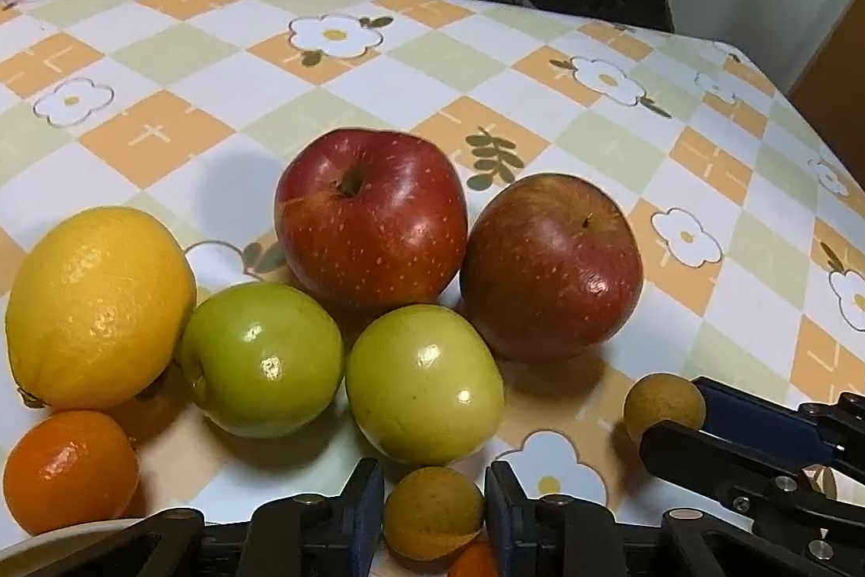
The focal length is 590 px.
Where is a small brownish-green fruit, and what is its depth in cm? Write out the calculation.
Location: (435, 508)
Edge pixels: (433, 467), (433, 559)
Apparent size = 559 − 467 = 92 px
Real size ≈ 2.6 cm
Depth = focal length × real size / apparent size = 590 × 2.6 / 92 = 16.7 cm
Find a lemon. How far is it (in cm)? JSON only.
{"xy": [99, 305], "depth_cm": 13.7}
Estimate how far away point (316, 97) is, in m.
0.28
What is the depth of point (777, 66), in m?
1.08
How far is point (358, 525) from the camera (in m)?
0.11
